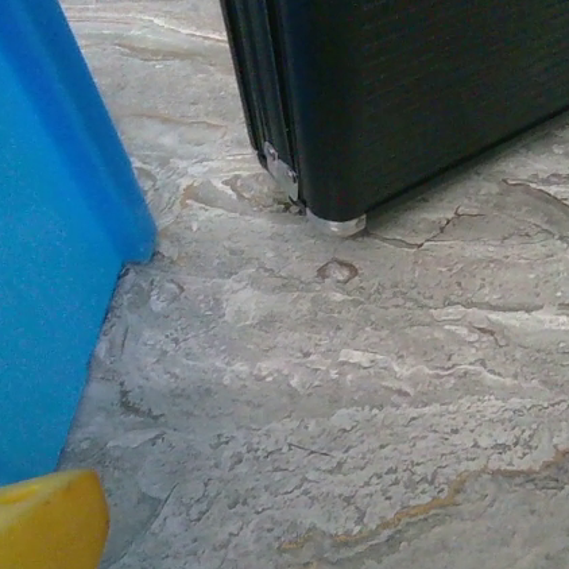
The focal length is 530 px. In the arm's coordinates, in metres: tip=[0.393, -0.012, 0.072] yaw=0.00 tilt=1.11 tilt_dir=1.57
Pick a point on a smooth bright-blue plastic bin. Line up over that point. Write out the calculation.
Smooth bright-blue plastic bin: at (8, 240)
Going straight down, the gripper lands at: (368, 562)
Gap right in the picture ≈ -0.085 m
Gap up in the picture ≈ 0.059 m
Picture right, in the arm's axes = (cos(yaw), sin(yaw)) = (cos(0.00), sin(0.00)) = (1.000, 0.000)
Picture up, in the arm's axes = (-sin(yaw), cos(yaw)) = (0.000, 1.000)
Move = gap right × picture right + gap up × picture up = -0.085 × (1.000, 0.000) + 0.059 × (0.000, 1.000) = (-0.085, 0.059) m
Target = tip + move = (0.393, -0.012) + (-0.085, 0.059) = (0.308, 0.047) m
Length of the move = √((-0.085)² + 0.059²) = 0.103 m
Lined up before moving (within 0.02 m)? 0.103 ≥ 0.02, so no
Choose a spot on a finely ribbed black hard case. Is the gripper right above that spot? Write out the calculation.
Finely ribbed black hard case: at (494, 65)
Going straight down, the gripper lands at: (368, 562)
Gap right in the picture ≈ 0.044 m
Gap up in the picture ≈ 0.130 m
Picture right, in the arm's axes = (cos(yaw), sin(yaw)) = (cos(0.00), sin(0.00)) = (1.000, 0.000)
Picture up, in the arm's axes = (-sin(yaw), cos(yaw)) = (0.000, 1.000)
Move = gap right × picture right + gap up × picture up = 0.044 × (1.000, 0.000) + 0.130 × (0.000, 1.000) = (0.044, 0.130) m
Target = tip + move = (0.393, -0.012) + (0.044, 0.130) = (0.437, 0.118) m
Length of the move = √(0.044² + 0.130²) = 0.137 m
Lined up (within 0.02 m)? 0.137 ≥ 0.02, so no
